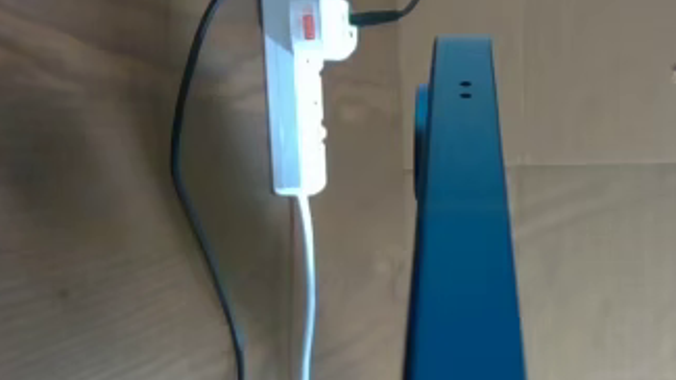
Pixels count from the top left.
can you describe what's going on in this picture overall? a white power strip lies on a brown surface with a plug in it, along with a white cable and a black cable. a long blue piece with two small dark holes near its tip sticks up from the bottom on the right. the surface on the right side looks like flat tan panels with a seam.
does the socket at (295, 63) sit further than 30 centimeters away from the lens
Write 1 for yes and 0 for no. 1
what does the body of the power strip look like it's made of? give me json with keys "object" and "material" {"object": "power strip", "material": "plastic"}
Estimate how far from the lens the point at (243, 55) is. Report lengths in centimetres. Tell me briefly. Somewhere near 50.0 centimeters.
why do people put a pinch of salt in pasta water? it seasons the pasta as it cooks, so it tastes less bland.
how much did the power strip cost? i can't tell the price from a photo.
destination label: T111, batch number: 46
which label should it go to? label T111
